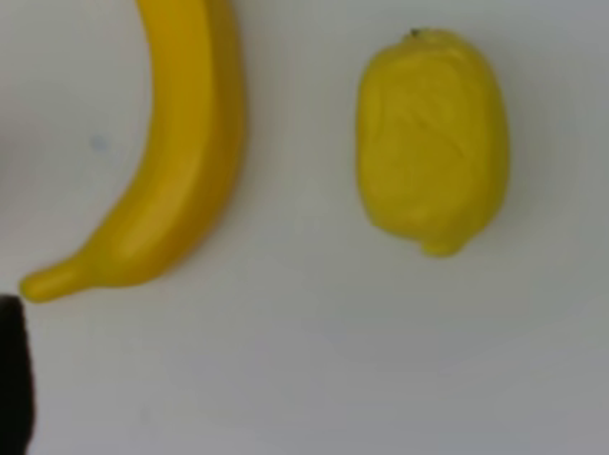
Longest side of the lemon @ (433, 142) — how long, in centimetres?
8.7 cm

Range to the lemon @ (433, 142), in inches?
12.1 in

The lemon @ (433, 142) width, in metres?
0.056 m

